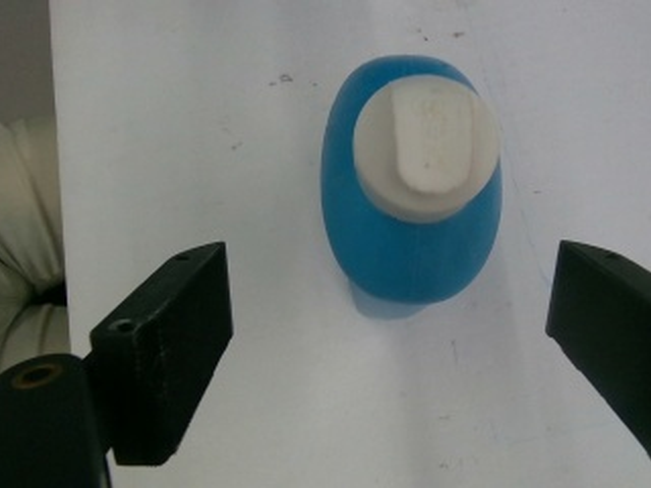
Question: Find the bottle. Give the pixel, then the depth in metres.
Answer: (411, 204), 0.09 meters

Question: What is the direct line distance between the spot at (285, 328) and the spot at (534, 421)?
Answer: About 0.16 meters.

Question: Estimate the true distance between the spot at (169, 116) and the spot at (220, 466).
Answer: About 0.23 meters.

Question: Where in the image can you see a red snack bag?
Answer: Not in this picture.

